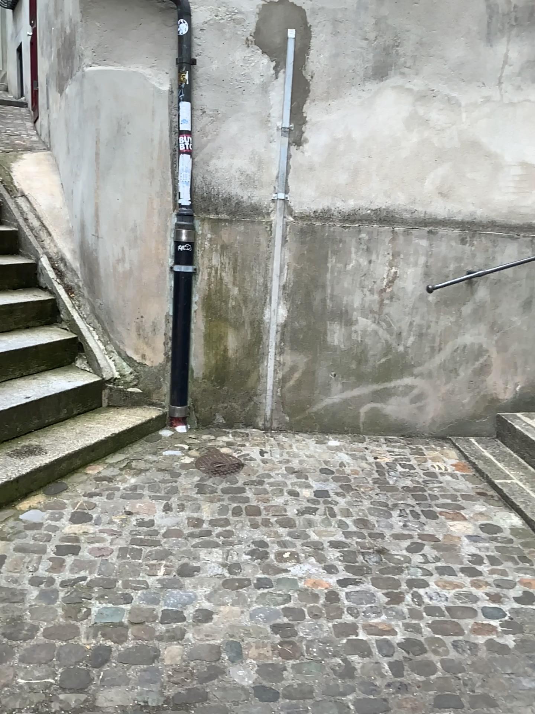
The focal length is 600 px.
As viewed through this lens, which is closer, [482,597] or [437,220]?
[482,597]

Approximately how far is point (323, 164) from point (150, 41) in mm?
1181

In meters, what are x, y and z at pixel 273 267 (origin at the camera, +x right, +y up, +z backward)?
(0.04, 0.48, -3.55)

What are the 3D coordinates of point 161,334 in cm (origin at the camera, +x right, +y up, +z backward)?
(-63, 9, -357)

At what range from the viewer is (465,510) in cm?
291

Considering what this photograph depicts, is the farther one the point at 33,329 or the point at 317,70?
the point at 33,329

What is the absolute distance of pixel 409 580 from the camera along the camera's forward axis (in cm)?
238

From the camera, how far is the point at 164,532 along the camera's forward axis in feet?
8.40

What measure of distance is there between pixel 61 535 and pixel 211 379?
4.57 ft

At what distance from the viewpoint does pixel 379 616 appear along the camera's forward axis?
2.17 meters

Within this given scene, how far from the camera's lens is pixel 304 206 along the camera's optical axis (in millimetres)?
3518

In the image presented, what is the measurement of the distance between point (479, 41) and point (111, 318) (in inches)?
107

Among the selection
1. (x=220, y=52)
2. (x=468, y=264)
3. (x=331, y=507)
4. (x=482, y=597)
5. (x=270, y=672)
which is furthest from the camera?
(x=468, y=264)

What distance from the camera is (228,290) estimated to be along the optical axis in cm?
355

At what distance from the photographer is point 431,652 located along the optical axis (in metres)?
2.03

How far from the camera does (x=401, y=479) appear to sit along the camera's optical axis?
10.4 ft

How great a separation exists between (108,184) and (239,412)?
1.57 meters

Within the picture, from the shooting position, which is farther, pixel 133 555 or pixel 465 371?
pixel 465 371

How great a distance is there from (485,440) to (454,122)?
1.92 meters

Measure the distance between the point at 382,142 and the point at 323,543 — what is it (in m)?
2.30

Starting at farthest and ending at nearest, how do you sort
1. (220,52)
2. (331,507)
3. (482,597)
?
1. (220,52)
2. (331,507)
3. (482,597)

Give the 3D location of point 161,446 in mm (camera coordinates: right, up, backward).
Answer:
(-583, -540, -3314)

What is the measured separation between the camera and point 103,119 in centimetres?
345
